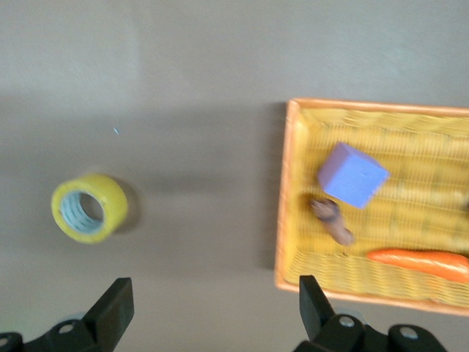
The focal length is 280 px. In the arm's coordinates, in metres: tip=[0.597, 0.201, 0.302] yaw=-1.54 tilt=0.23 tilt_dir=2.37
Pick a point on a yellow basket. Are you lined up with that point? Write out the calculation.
Yellow basket: pixel (418, 212)
Spot straight below the gripper: (258, 163)
Offset right in the image ≈ 0.247 m
Offset up in the image ≈ -0.071 m
Image right, in the arm's axes = (cos(yaw), sin(yaw)) = (cos(-1.54), sin(-1.54)) = (0.031, -1.000)
Image up, in the arm's axes = (-sin(yaw), cos(yaw)) = (1.000, 0.031)
Move = offset right · image right + offset up · image up = 0.247 · (0.031, -1.000) + (-0.071) · (1.000, 0.031) = (-0.063, -0.249) m
New position = tip + move = (0.597, 0.201) + (-0.063, -0.249) = (0.534, -0.048) m
Length of the move = √((-0.063)² + (-0.249)²) = 0.257 m
Lined up (within 0.02 m)? 0.257 ≥ 0.02, so no
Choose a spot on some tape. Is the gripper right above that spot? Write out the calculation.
Tape: pixel (86, 230)
Spot straight below the gripper: (258, 163)
Offset right in the image ≈ -0.292 m
Offset up in the image ≈ -0.114 m
Image right, in the arm's axes = (cos(yaw), sin(yaw)) = (cos(-1.54), sin(-1.54)) = (0.031, -1.000)
Image up, in the arm's axes = (-sin(yaw), cos(yaw)) = (1.000, 0.031)
Move = offset right · image right + offset up · image up = -0.292 · (0.031, -1.000) + (-0.114) · (1.000, 0.031) = (-0.123, 0.288) m
New position = tip + move = (0.597, 0.201) + (-0.123, 0.288) = (0.474, 0.489) m
Length of the move = √((-0.123)² + 0.288²) = 0.313 m
Lined up (within 0.02 m)? 0.313 ≥ 0.02, so no
